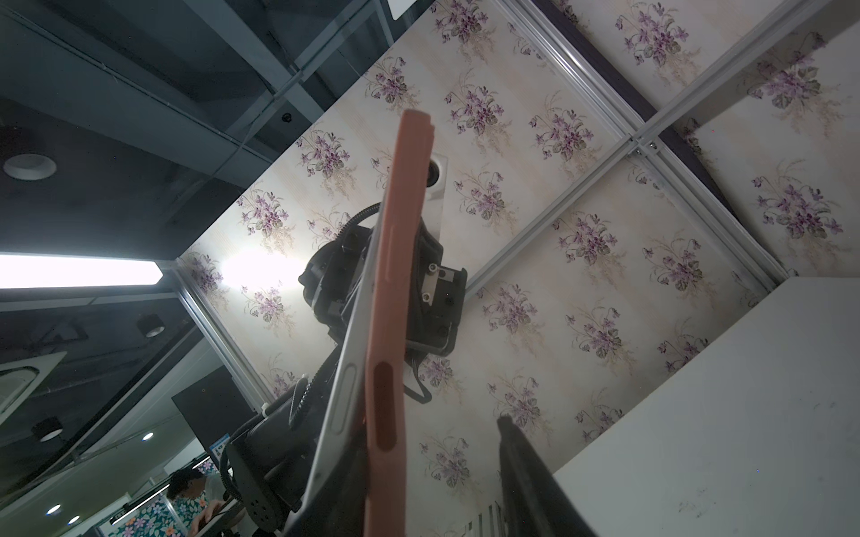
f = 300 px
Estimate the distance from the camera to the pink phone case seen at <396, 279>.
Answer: Close to 9.2 cm.
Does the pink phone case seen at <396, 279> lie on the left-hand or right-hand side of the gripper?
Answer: It's left for the pink phone case seen at <396, 279>.
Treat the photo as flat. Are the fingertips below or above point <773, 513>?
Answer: The fingertips appear above point <773, 513> in the photo.
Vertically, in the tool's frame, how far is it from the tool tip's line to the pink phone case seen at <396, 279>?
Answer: Roughly 4.3 cm up.
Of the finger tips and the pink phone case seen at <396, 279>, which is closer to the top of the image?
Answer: The pink phone case seen at <396, 279> is closer to the top edge than the finger tips.
